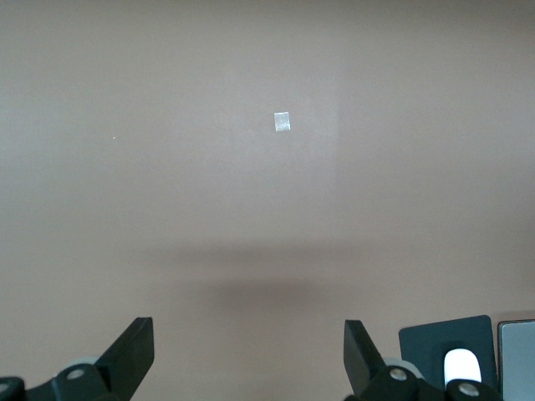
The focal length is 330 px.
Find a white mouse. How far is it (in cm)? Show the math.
Pixel: (461, 365)
Opposite edges: (444, 367), (478, 364)
Span in the image = √((478 − 444)² + (367 − 364)²) = 34 px
Actual span ≈ 5.7 cm
Distance = focal length × actual span ÷ span in the image = 330 × 5.7 ÷ 34 = 55.3 cm
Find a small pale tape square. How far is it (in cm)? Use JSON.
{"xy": [281, 117], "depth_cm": 53.3}
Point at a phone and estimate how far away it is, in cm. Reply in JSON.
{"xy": [515, 334], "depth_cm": 55.3}
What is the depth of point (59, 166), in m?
0.541
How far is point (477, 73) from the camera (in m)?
0.526
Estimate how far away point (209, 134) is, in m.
0.536
